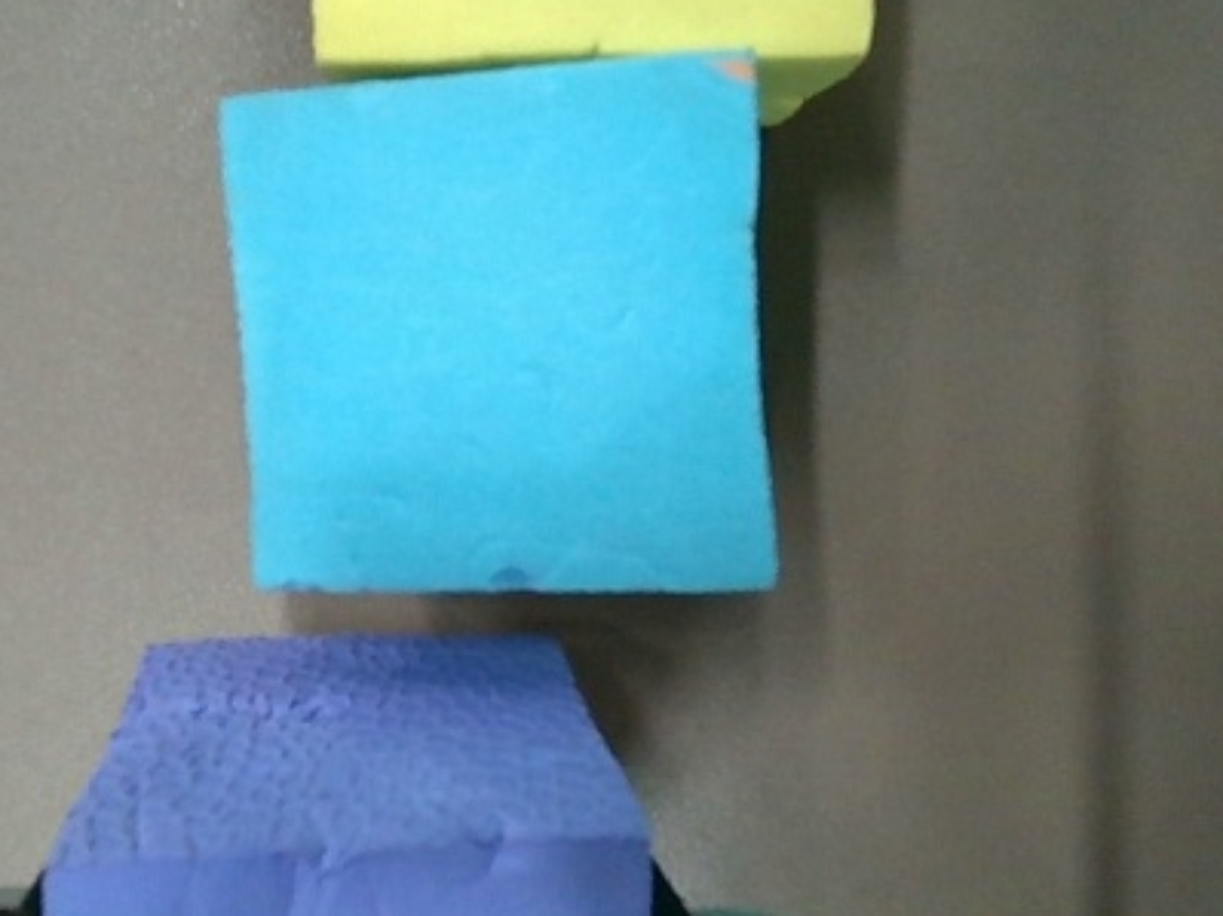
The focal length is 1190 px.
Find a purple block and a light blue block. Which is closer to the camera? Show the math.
Purple block: pixel (350, 883), depth ≈ 10.9 cm
Light blue block: pixel (495, 271), depth ≈ 13.3 cm
Comparison: 10.9 < 13.3
Answer: purple block
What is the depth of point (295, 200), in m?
0.138
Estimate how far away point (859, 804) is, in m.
0.201
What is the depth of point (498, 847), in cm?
11.1
